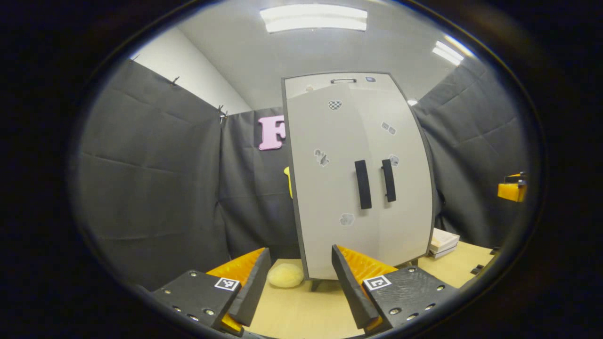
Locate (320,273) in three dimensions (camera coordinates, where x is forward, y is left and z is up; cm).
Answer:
(44.5, -7.4, -43.8)

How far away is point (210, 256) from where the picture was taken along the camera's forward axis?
0.706m

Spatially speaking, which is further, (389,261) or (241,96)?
(241,96)

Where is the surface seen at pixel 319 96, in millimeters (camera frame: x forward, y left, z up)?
(516, -74, 335)

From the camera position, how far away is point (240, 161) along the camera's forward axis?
3.578 feet

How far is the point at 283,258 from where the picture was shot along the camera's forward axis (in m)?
0.952

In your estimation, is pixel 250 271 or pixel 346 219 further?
pixel 346 219

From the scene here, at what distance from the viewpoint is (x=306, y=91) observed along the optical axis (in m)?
0.557

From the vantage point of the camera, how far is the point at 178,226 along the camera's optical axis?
1.933 ft

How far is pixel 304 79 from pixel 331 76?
0.125m

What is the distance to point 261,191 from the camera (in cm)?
103.2

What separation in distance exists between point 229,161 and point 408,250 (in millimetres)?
1266

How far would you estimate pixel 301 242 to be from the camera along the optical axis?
48.1 cm

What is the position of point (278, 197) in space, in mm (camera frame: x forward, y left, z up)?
(1022, 153, -205)

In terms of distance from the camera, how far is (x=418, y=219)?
40.5 cm

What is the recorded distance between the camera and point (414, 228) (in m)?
0.401

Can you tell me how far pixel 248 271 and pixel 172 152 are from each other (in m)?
0.951

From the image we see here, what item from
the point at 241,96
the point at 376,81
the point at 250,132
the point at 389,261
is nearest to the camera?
the point at 389,261

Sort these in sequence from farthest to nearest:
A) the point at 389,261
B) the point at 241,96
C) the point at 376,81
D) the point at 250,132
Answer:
1. the point at 241,96
2. the point at 250,132
3. the point at 376,81
4. the point at 389,261

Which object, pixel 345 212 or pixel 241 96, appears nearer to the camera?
pixel 345 212

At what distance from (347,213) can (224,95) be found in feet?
7.929

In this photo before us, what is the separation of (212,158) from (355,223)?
108.6cm

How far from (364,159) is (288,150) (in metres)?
0.268
